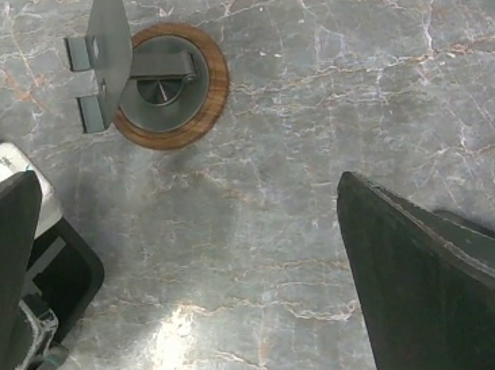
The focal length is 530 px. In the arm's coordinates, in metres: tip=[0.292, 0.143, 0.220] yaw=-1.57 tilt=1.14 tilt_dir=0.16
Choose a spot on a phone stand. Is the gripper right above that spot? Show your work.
Phone stand: pixel (164, 76)
Spot straight below the gripper: (295, 219)
Gap right in the image ≈ -0.075 m
Gap up in the image ≈ 0.092 m
Image right, in the arm's axes = (cos(yaw), sin(yaw)) = (cos(-1.57), sin(-1.57)) = (0.001, -1.000)
Image up, in the arm's axes = (-sin(yaw), cos(yaw)) = (1.000, 0.001)
Move = gap right * image right + gap up * image up = -0.075 * (0.001, -1.000) + 0.092 * (1.000, 0.001) = (0.092, 0.075) m
Goal = tip + move = (0.292, 0.143) + (0.092, 0.075) = (0.384, 0.218) m
Distance to move = sqrt(0.092^2 + 0.075^2) = 0.119 m
Lined up (within 0.02 m)? 0.119 >= 0.02, so no
